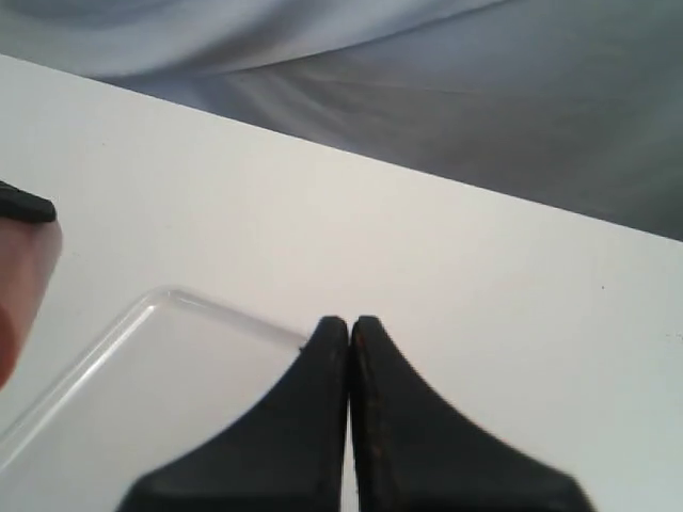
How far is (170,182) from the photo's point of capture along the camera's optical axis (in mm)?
603

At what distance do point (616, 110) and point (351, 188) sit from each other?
0.647 meters

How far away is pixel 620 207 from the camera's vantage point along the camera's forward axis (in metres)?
1.087

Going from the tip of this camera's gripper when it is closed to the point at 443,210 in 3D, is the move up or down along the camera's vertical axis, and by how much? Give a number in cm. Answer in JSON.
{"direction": "up", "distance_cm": 5.9}

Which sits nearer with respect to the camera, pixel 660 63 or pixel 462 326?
pixel 462 326

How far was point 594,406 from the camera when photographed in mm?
402

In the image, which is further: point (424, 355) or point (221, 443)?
point (424, 355)

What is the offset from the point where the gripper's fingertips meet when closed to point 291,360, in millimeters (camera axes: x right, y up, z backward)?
(-41, -70, -310)

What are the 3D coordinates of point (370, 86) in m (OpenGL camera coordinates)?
(0.065, 0.312, -1.121)

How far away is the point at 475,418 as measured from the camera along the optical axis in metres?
0.394

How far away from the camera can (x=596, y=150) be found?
1037 mm

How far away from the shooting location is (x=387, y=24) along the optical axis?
1017 mm

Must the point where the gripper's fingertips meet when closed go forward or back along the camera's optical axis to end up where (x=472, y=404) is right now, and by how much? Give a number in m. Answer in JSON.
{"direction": "forward", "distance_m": 0.282}

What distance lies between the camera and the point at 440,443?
66 millimetres

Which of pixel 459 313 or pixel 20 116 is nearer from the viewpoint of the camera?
pixel 459 313

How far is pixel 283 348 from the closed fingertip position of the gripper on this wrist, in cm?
32.8

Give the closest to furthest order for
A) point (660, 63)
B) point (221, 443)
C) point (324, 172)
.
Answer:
point (221, 443), point (324, 172), point (660, 63)

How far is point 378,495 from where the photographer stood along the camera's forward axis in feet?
0.183

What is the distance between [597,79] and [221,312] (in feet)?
2.712

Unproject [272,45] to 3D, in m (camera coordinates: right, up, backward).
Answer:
(-0.141, 0.393, -1.103)

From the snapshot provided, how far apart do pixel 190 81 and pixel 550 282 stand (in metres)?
0.972

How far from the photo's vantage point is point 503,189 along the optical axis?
3.799 feet

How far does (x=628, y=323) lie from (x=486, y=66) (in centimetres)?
68.4

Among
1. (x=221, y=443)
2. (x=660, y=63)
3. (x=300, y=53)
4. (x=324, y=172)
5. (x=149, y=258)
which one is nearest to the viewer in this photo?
(x=221, y=443)

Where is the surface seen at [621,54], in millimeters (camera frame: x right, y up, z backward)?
(484, 308, -914)

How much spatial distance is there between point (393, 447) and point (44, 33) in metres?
1.422
